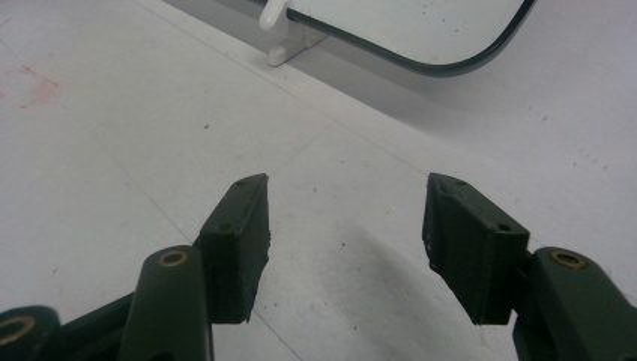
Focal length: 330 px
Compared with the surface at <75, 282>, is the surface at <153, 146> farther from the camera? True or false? True
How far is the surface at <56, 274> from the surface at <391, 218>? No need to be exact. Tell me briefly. Somewhere around 14 cm.
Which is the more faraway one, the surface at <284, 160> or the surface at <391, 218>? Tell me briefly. I think the surface at <284, 160>.
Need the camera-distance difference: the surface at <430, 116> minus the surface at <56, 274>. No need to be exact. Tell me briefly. 4 cm farther.
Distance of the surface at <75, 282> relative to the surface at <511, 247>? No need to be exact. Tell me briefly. About 15 cm, straight-line.
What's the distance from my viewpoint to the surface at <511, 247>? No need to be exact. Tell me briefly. 7 cm, roughly.
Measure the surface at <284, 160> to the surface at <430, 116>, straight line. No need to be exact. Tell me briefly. Roughly 8 cm in a straight line.
